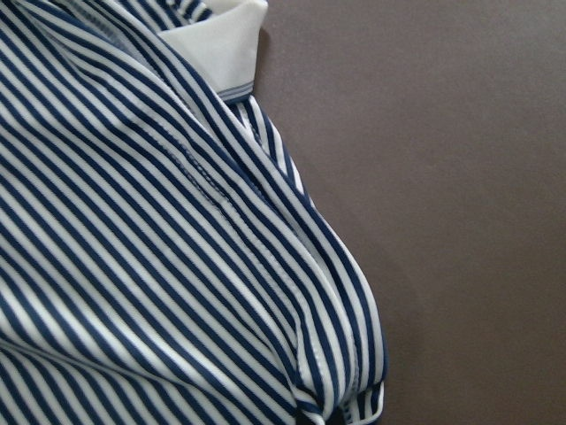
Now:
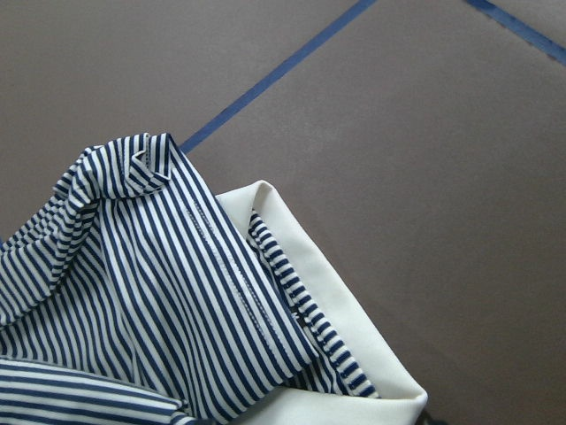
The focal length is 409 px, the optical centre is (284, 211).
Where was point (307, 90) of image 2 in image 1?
[330, 22]
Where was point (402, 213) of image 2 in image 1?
[426, 254]
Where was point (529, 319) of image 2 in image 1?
out of view
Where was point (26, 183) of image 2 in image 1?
out of view
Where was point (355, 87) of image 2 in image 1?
[403, 40]
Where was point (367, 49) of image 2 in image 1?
out of view
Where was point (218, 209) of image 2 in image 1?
moved
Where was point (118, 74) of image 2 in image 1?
out of view
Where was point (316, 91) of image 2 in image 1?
[343, 27]
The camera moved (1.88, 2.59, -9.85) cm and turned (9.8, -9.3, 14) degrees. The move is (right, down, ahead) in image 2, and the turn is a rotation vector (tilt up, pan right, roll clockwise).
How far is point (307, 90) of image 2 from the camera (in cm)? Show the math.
In image 1: (330, 22)
Lens distortion: small
Corrected for the turn = (330, 22) rotated by (-9.8, 9.3, -14) degrees = (356, 85)
Shift in x = 356 - 307 = 49 px
Pixels from centre = 356 - 284 = 72 px
Depth = (focal length * move right - pixels from centre * move ahead) / shift = (409 * 1.88 - 72 * (-9.85)) / 49 = (768.92 - (-709.2)) / 49 = 1478.12 / 49 = 30.2 cm
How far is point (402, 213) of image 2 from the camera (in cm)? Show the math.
In image 1: (426, 254)
Lens distortion: small
Corrected for the turn = (426, 254) rotated by (-9.8, 9.3, -14) degrees = (526, 284)
Shift in x = 526 - 402 = 124 px
Pixels from centre = 526 - 284 = 242 px
Depth = (focal length * move right - pixels from centre * move ahead) / shift = (409 * 1.88 - 242 * (-9.85)) / 124 = (768.92 - (-2383.7)) / 124 = 3152.62 / 124 = 25.4 cm
